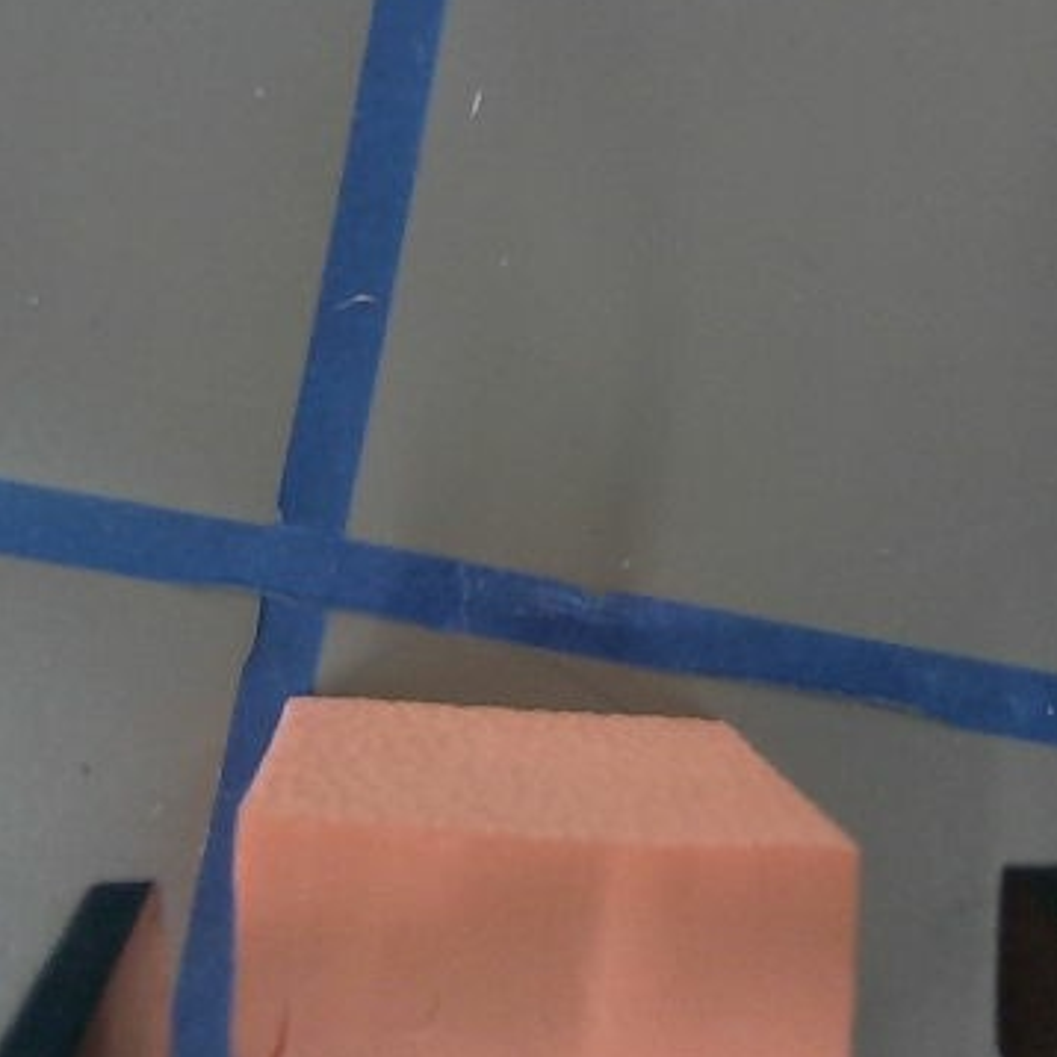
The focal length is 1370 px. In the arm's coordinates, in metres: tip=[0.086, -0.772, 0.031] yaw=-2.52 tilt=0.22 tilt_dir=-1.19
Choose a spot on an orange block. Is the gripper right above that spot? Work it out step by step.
Orange block: at (506, 910)
Going straight down, the gripper lands at: (571, 905)
Offset right in the picture ≈ -0.010 m
Offset up in the picture ≈ 0.008 m
Picture right, in the arm's axes = (cos(yaw), sin(yaw)) = (cos(-2.52), sin(-2.52)) = (-0.813, -0.582)
Picture up, in the arm's axes = (-sin(yaw), cos(yaw)) = (0.582, -0.813)
Move = offset right × picture right + offset up × picture up = -0.010 × (-0.813, -0.582) + 0.008 × (0.582, -0.813) = (0.013, -0.001) m
New position = tip + move = (0.086, -0.772) + (0.013, -0.001) = (0.099, -0.773) m
Distance to move = √(0.013² + (-0.001)²) = 0.013 m
Lined up (within 0.02 m)? 0.013 < 0.02, so yes
